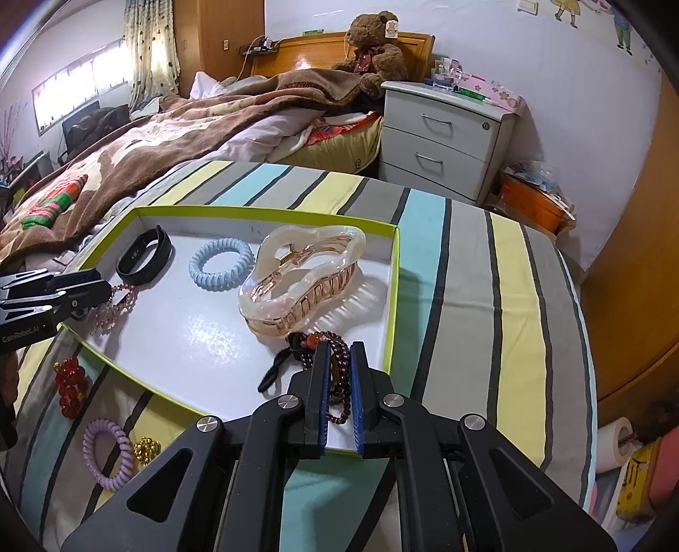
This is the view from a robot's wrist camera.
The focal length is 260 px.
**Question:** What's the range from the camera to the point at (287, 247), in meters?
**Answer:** 0.167 m

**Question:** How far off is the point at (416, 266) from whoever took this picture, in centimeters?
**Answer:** 20.6 cm

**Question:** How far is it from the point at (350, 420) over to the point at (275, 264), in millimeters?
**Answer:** 100 mm

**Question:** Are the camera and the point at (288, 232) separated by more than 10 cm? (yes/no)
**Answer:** yes

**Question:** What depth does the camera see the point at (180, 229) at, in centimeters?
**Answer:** 22.3 cm

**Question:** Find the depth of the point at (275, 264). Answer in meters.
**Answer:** 0.154 m

